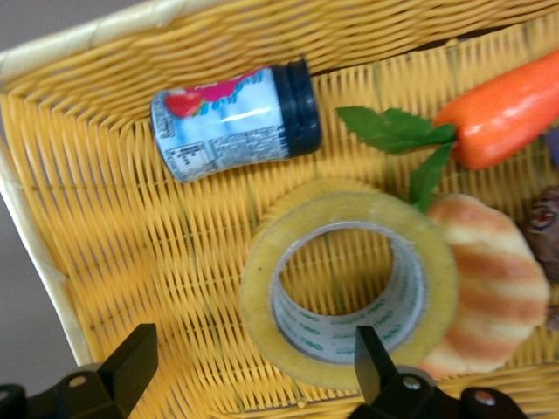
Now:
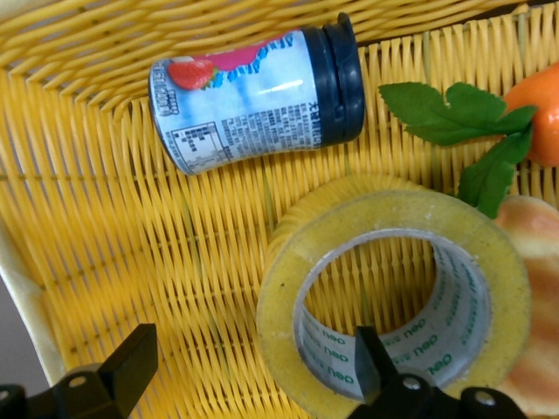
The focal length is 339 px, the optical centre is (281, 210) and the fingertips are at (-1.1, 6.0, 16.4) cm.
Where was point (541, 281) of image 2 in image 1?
[471, 262]
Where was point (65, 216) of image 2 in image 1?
[82, 218]
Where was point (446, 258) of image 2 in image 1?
[397, 246]
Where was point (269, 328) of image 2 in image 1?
[250, 304]
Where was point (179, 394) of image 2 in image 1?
[179, 369]
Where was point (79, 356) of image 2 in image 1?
[97, 333]
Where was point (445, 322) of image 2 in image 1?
[399, 299]
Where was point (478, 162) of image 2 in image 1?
[421, 166]
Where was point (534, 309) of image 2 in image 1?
[461, 284]
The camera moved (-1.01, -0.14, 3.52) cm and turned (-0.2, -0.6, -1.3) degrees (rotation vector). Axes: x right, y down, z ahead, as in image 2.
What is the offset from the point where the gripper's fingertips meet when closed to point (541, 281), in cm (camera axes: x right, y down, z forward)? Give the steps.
In image 1: (471, 262)
Lens distortion: small
With the camera's turn undone = (471, 262) rotated by (0.2, 0.6, 1.3) degrees = (474, 265)
Shift in x = 474 - 541 = -67 px
Pixels from centre = 474 - 281 = 193 px
Depth = (focal length * move right - pixels from centre * move ahead) / shift = (339 * (-1.01) - 193 * 3.52) / (-67) = (-342.39 - 679.36) / (-67) = -1021.75 / (-67) = 15.2 cm
Right of the camera = (x - centre x) * depth / focal length = (541 - 281) * 15.2 / 339 = 11.7 cm
Down from the camera = (y - centre y) * depth / focal length = (281 - 210) * 15.2 / 339 = 3.2 cm
Offset = (right, down, depth) - fingertips = (11.7, 3.2, 15.2) - (-1.1, 6.0, 16.4) = (12.8, -2.8, -1.2) cm
Between the fingers? no
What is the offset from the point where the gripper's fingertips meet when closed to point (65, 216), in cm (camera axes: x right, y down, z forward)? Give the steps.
In image 1: (82, 218)
Lens distortion: small
With the camera's turn undone = (82, 218) rotated by (0.2, 0.6, 1.3) degrees = (87, 212)
Shift in x = 87 - 65 = 22 px
Pixels from centre = 87 - 281 = -194 px
Depth = (focal length * move right - pixels from centre * move ahead) / shift = (339 * (-1.01) - (-194) * 3.52) / 22 = (-342.39 - (-682.88)) / 22 = 340.49 / 22 = 15.5 cm
Right of the camera = (x - centre x) * depth / focal length = (65 - 281) * 15.5 / 339 = -9.9 cm
Down from the camera = (y - centre y) * depth / focal length = (216 - 210) * 15.5 / 339 = 0.3 cm
Offset = (right, down, depth) - fingertips = (-9.9, 0.3, 15.5) - (-1.1, 6.0, 16.4) = (-8.8, -5.7, -0.9) cm
Between the fingers? no
